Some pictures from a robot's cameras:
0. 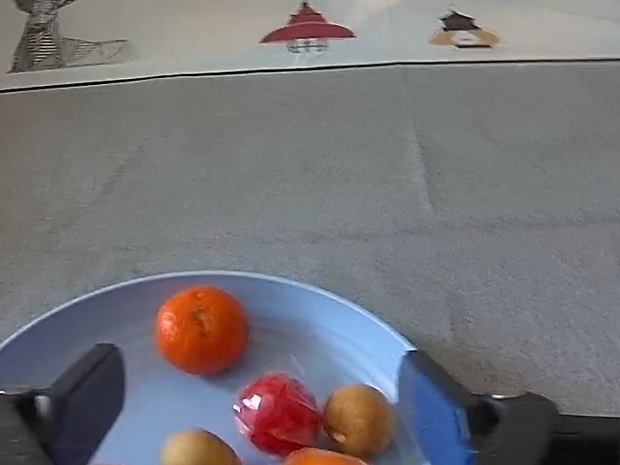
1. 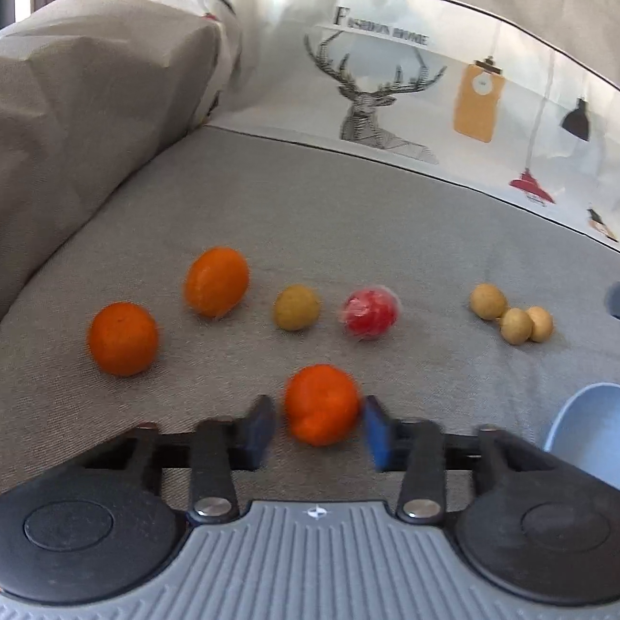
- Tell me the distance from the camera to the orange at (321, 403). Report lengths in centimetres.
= 15.4
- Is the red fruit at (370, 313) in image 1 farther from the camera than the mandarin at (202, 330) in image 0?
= no
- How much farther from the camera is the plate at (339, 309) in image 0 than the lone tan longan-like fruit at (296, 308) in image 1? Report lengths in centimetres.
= 6.8
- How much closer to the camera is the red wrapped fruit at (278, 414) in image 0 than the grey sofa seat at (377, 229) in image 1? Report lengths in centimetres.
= 6.6
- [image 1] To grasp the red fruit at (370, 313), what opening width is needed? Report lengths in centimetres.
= 3.4
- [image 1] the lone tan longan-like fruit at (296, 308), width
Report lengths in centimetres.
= 2.7
